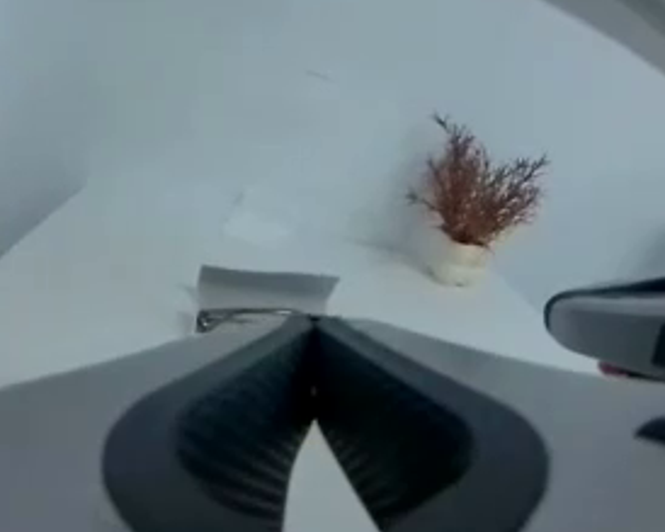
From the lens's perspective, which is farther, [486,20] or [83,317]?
[486,20]

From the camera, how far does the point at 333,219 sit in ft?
2.208

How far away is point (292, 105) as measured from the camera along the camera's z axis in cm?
55.1

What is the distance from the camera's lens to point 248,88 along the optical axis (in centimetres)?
52.1

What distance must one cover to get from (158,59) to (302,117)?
253mm

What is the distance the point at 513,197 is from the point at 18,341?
2.220 feet

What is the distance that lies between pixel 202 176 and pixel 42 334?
36.2 centimetres

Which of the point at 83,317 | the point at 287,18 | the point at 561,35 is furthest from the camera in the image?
the point at 561,35

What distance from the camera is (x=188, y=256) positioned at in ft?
1.623

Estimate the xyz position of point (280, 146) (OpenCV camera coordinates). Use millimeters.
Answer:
(-88, -194, 582)

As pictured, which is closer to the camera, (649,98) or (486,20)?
(486,20)

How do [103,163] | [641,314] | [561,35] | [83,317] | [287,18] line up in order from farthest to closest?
[561,35]
[103,163]
[287,18]
[83,317]
[641,314]

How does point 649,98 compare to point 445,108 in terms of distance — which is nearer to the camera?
point 445,108

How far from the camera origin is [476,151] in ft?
2.080

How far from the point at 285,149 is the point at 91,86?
1.114 feet

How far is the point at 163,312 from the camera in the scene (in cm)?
38.8

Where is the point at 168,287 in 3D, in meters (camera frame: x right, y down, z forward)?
(-0.191, 0.033, 0.424)

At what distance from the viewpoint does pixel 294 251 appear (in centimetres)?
60.6

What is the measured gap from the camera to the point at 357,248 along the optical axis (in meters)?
0.683

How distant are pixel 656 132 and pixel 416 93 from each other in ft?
2.611

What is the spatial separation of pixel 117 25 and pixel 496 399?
2.076ft

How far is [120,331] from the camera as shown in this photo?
1.117 ft

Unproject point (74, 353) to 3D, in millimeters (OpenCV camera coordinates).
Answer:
(-223, 91, 297)
